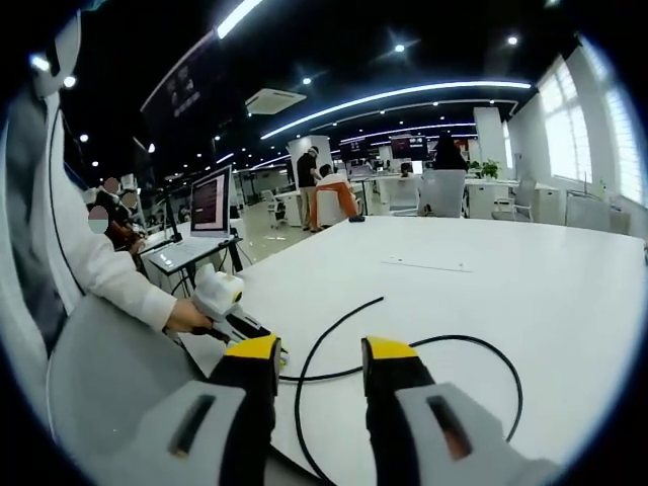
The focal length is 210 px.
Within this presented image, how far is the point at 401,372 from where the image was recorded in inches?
2.88

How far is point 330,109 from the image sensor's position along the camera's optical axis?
402.1 centimetres

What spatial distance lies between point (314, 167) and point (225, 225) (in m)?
3.146

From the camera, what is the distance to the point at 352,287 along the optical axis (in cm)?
54.6

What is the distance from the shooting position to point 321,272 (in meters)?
0.661

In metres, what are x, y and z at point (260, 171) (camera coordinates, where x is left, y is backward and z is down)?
(1.652, -5.233, -1.886)

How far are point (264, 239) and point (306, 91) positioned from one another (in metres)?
2.955

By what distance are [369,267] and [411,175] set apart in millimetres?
2352

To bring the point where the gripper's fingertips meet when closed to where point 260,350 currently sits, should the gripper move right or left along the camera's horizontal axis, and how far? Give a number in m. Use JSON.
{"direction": "left", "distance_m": 0.035}

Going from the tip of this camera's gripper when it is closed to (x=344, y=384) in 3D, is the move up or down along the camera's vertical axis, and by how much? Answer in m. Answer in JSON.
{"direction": "down", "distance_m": 0.151}

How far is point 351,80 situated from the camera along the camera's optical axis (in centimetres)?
297.2

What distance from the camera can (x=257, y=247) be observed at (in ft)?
11.753

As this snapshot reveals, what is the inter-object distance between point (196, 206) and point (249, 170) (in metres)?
4.801

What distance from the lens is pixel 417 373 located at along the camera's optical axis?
0.070 metres

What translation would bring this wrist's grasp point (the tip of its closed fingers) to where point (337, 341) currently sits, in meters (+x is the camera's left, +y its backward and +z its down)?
(-0.022, -0.240, 0.121)

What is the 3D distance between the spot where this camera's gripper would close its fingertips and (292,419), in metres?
0.209

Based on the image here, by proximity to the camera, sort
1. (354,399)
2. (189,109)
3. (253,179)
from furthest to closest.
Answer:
1. (253,179)
2. (189,109)
3. (354,399)

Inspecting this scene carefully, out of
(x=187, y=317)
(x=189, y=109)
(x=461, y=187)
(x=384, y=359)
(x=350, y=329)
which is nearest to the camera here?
(x=384, y=359)

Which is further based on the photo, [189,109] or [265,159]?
[265,159]

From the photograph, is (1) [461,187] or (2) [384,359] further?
(1) [461,187]

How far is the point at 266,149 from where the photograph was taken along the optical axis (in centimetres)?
514.9

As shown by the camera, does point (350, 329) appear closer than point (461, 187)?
Yes

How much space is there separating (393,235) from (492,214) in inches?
81.23

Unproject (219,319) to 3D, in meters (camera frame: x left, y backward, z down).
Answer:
(0.160, -0.286, 0.117)

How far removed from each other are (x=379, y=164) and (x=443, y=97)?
2.466m

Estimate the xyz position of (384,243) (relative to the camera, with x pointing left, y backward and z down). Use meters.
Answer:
(-0.236, -0.807, 0.001)

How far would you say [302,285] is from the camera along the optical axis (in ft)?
1.980
